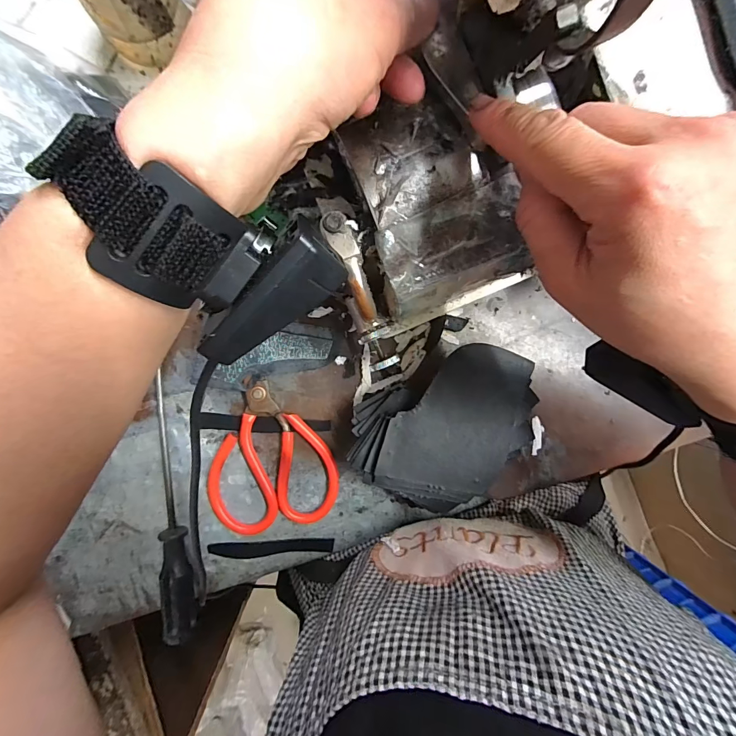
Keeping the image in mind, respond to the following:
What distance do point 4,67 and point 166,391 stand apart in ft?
0.694

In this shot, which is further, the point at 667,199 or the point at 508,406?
the point at 508,406

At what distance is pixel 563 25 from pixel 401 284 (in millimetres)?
111

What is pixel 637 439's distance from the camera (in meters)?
0.331

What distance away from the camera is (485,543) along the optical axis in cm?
25.1

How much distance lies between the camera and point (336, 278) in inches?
6.23

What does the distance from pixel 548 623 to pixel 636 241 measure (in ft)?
0.561

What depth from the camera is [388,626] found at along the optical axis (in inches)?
7.36

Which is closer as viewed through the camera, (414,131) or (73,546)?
(414,131)

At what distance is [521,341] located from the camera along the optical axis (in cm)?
32.8

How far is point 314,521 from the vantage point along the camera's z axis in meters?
0.322

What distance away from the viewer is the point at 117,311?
11.0 centimetres

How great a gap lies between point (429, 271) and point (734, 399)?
0.441 ft

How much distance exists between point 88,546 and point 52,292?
0.318 meters

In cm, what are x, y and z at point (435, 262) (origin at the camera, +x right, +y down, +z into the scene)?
(3.5, -5.5, 19.4)

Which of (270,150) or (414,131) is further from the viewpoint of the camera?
(414,131)

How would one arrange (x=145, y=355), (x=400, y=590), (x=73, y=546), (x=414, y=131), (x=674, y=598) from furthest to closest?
1. (x=674, y=598)
2. (x=73, y=546)
3. (x=400, y=590)
4. (x=414, y=131)
5. (x=145, y=355)

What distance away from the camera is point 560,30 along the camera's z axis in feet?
0.385

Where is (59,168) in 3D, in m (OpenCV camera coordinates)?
(-0.078, -0.050, 0.093)

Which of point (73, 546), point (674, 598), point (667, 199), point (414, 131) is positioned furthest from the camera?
point (674, 598)

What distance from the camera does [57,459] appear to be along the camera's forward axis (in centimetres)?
12.3

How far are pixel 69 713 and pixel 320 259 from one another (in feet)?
0.656

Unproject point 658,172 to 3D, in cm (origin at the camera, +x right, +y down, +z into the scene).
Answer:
(8.2, -5.5, 10.5)
